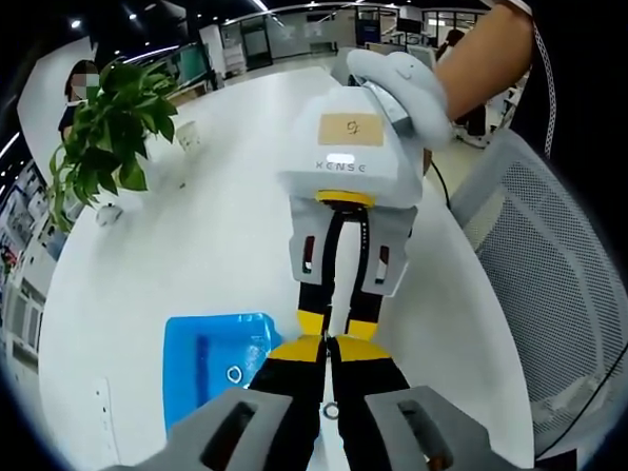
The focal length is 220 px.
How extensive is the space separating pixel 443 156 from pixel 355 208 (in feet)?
6.283

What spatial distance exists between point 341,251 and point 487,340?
0.693 ft

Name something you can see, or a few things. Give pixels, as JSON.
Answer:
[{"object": "mesh chair", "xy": [554, 278]}]

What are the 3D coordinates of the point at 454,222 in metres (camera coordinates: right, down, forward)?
(0.202, -0.018, 0.274)

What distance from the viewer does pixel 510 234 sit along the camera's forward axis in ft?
0.704

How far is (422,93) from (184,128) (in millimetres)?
616

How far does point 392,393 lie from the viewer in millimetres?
53

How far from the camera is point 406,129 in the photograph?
86mm

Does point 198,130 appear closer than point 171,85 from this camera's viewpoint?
No

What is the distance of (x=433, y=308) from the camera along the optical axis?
209 millimetres

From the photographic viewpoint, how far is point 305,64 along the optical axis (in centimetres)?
399.0

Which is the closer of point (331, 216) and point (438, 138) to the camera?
point (438, 138)

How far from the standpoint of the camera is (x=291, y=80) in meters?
0.930

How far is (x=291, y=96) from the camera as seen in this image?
2.355 ft

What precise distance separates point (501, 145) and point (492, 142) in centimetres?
1.5

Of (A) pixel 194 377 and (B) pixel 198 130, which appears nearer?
(A) pixel 194 377

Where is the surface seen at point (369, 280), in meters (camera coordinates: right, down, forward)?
(0.037, 0.031, 0.145)

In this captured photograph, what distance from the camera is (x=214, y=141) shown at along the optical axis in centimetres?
55.0
